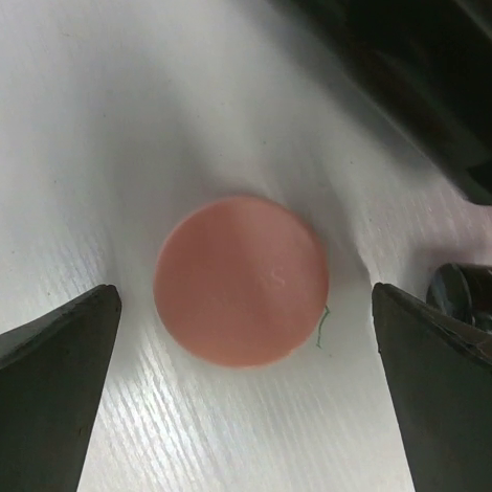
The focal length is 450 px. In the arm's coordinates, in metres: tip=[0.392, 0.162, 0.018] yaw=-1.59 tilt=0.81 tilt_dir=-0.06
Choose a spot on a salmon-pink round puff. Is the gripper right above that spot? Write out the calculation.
Salmon-pink round puff: pixel (241, 280)
Spot straight below the gripper: (242, 293)
Gap right in the image ≈ -0.001 m
Gap up in the image ≈ 0.006 m
Image right, in the arm's axes = (cos(yaw), sin(yaw)) = (cos(-1.59), sin(-1.59)) = (-0.019, -1.000)
Image up, in the arm's axes = (-sin(yaw), cos(yaw)) = (1.000, -0.019)
Move = gap right × image right + gap up × image up = -0.001 × (-0.019, -1.000) + 0.006 × (1.000, -0.019) = (0.006, 0.001) m
New position = tip + move = (0.392, 0.162) + (0.006, 0.001) = (0.398, 0.163) m
Length of the move = √(0.006² + 0.001²) = 0.006 m
Lined up (within 0.02 m)? 0.006 < 0.02, so yes
